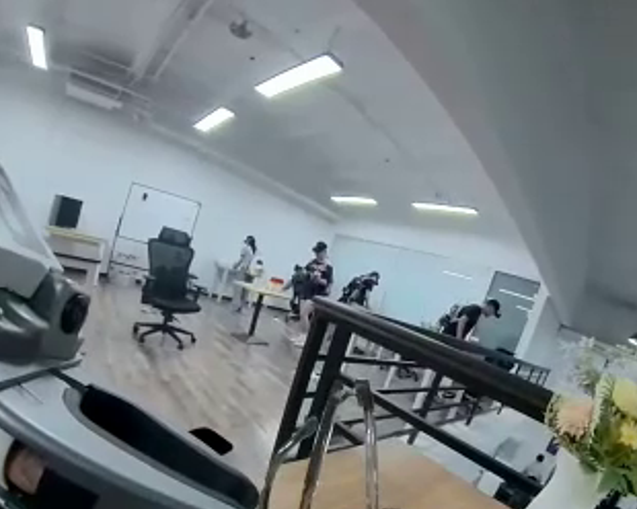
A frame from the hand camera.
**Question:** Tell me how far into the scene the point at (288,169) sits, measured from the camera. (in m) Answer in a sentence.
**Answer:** The picture puts the point at (288,169) at a depth of 6.14 m.

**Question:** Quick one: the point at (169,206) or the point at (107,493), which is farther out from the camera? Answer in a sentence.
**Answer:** Given the point at (107,493) and the point at (169,206), the farther one from the lens is the point at (169,206).

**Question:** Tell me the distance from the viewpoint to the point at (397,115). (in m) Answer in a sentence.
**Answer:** Measured from the camera, the point at (397,115) is 3.70 m away.

